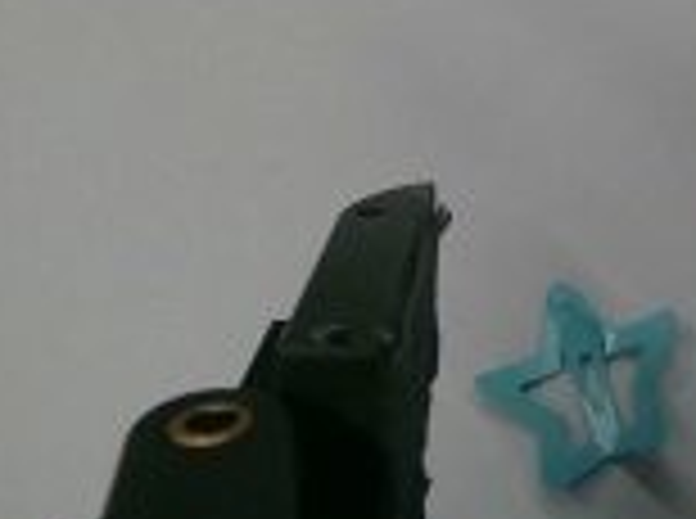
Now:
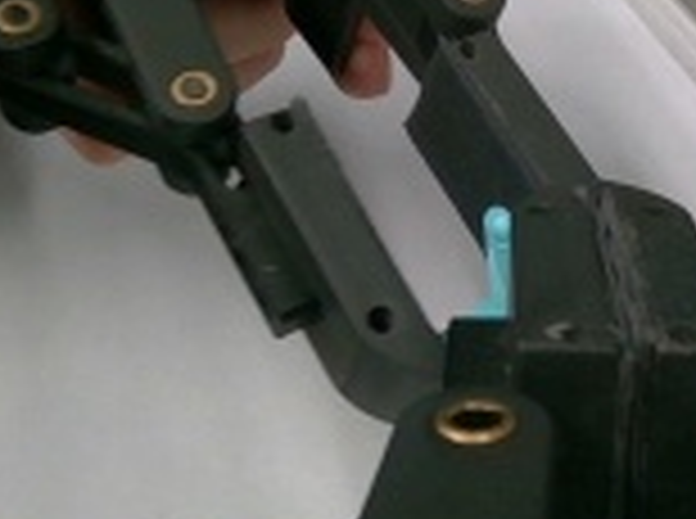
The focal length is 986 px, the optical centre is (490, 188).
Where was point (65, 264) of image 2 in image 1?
out of view
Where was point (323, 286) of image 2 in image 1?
moved
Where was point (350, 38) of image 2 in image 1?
out of view
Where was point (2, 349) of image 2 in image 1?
out of view
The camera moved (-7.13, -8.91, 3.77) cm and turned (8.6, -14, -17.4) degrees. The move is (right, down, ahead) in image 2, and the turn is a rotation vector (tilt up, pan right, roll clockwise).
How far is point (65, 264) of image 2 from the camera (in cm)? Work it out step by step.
Same point in image 1: out of view, so can't triangulate
Depth ~ 25.1 cm
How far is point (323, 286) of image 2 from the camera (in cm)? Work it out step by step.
Same point in image 1: it moved, so can't triangulate
Depth ~ 11.6 cm
